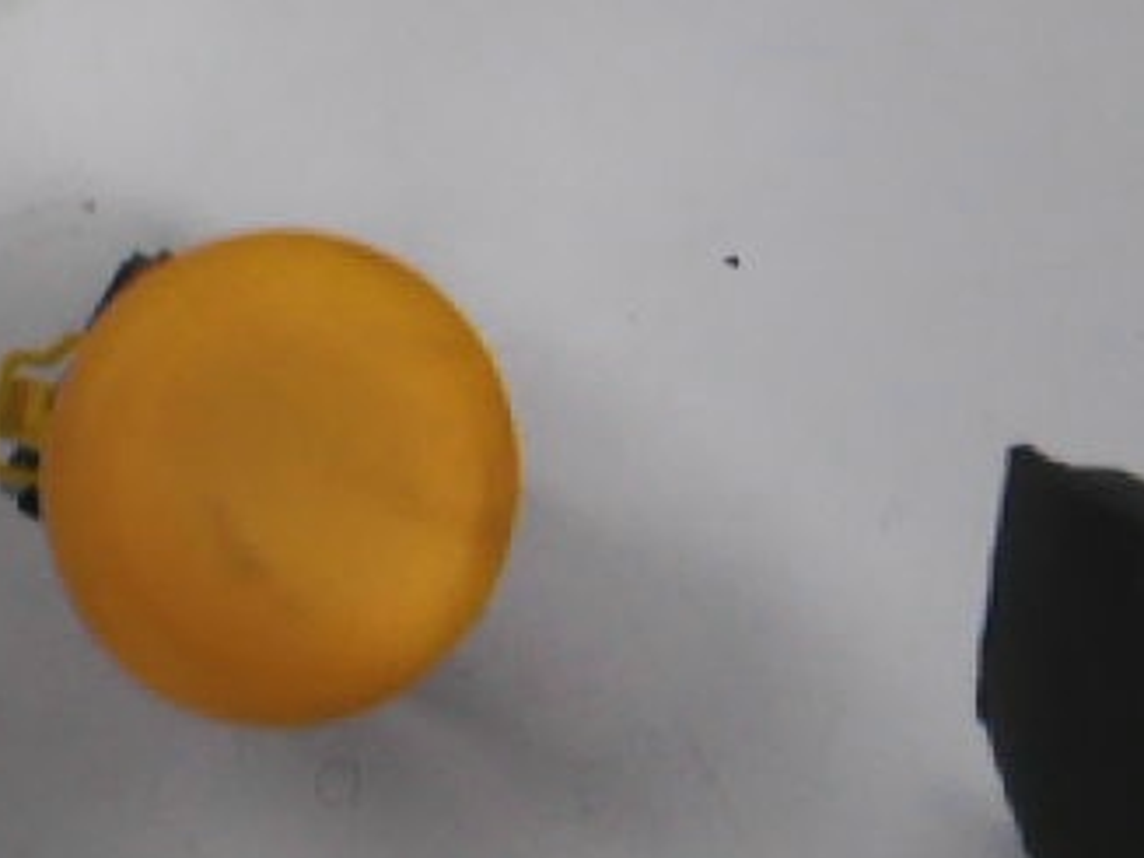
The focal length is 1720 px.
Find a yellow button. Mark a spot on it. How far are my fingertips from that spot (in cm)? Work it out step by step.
Where the fingertips would meet: at (395, 690), depth ~ 11.6 cm
Yellow button: at (278, 464), depth ~ 13.6 cm
Forward = object depth - fingertip depth = 13.6 - 11.6 = 2.0 cm
Right of the fingertips ~ -0.9 cm
Down from the fingertips ~ -1.2 cm
Straight-line distance = sqrt(forward**2 + right**2 + down**2) = sqrt(2.0**2 + (-0.9)**2 + (-1.2)**2) = 2.5 cm
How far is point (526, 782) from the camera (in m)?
0.211
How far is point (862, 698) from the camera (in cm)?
22.2
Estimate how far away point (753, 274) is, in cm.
22.5
